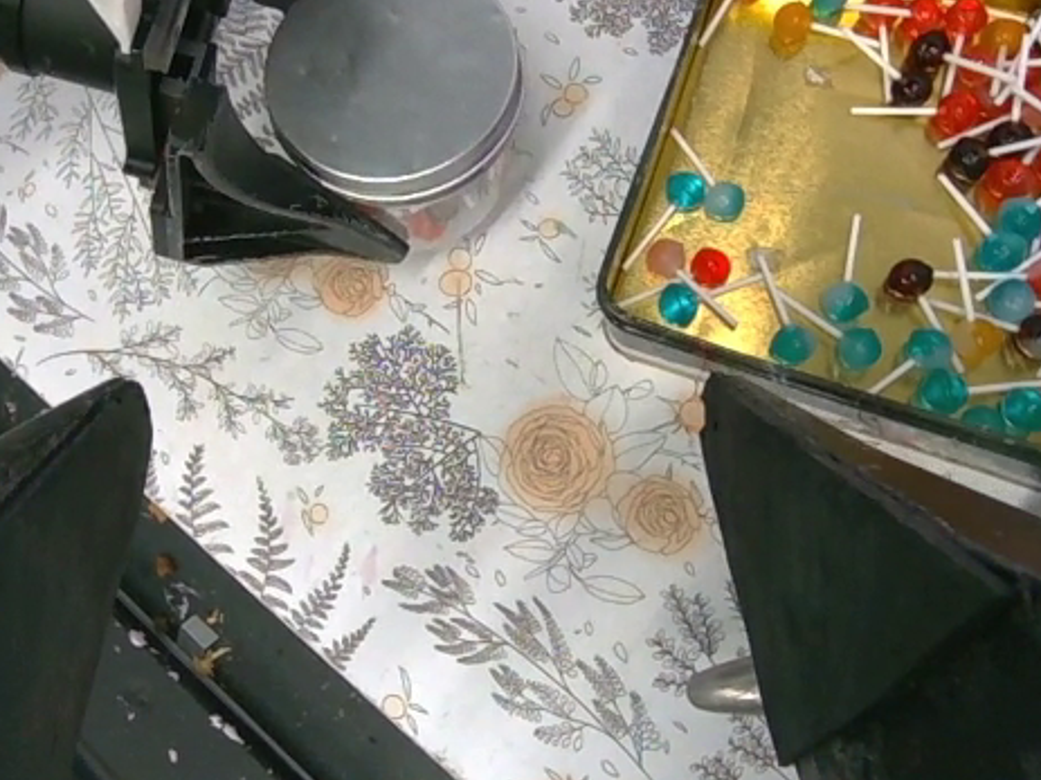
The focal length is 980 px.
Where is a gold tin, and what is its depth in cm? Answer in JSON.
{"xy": [826, 167], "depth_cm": 36.0}
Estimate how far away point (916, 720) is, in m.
0.083
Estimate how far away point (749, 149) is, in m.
0.368
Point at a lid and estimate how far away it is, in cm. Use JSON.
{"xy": [394, 68], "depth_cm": 31.0}
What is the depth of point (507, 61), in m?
0.308
